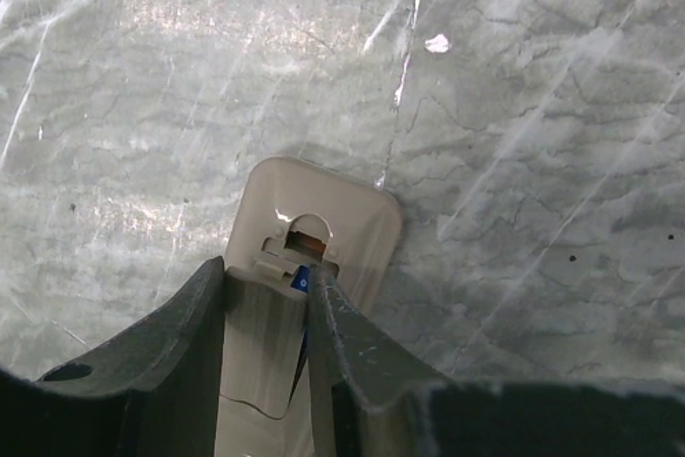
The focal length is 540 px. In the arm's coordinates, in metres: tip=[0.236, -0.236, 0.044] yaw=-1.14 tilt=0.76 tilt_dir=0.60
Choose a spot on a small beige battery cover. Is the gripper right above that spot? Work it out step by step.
Small beige battery cover: pixel (304, 215)
Going straight down, the gripper lands at: (279, 266)
Error right in the picture ~ 0.007 m
Error up in the picture ~ 0.015 m
Picture right, in the arm's axes = (cos(yaw), sin(yaw)) = (cos(-1.14), sin(-1.14)) = (0.418, -0.909)
Picture up, in the arm's axes = (-sin(yaw), cos(yaw)) = (0.909, 0.418)
Move = error right * picture right + error up * picture up = 0.007 * (0.418, -0.909) + 0.015 * (0.909, 0.418) = (0.017, 0.000) m
Target = tip + move = (0.236, -0.236) + (0.017, 0.000) = (0.253, -0.236) m
Length of the move = sqrt(0.017**2 + 0.000**2) = 0.017 m
Lined up (within 0.02 m)? 0.017 < 0.02, so yes
